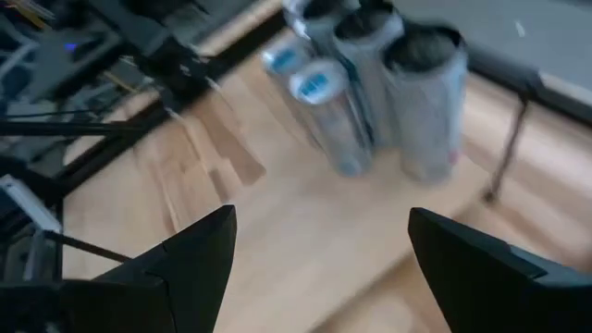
**In the camera's picture, would you move the gripper up or down to point at the can at pixel column 319, row 83? Use a full sentence.**
To aim directly at the can at pixel column 319, row 83, the end effector must shift, in its own camera frame, up.

**How far forward must the end effector still travel before its fingertips draw level with the can at pixel column 319, row 83? Use centimeters. Use a full sentence.**
Moving straight along its axis, the tool tip reaches the level of the can at pixel column 319, row 83 after 17.6 cm.

